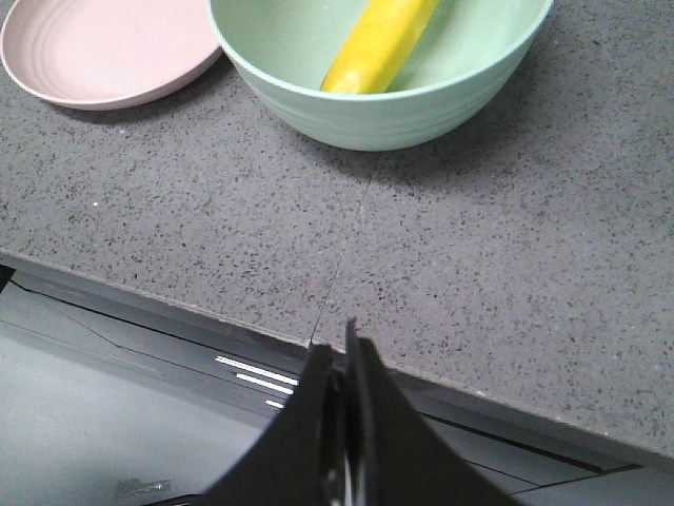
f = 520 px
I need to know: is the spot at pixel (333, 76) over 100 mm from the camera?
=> Yes
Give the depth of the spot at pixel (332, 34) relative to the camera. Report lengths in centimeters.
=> 38.6 cm
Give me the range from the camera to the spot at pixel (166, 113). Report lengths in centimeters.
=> 39.0 cm
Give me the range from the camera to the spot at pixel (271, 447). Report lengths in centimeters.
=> 7.4 cm
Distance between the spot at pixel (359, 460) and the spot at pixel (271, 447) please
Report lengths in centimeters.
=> 2.0 cm
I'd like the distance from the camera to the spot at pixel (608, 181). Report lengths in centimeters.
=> 32.5 cm
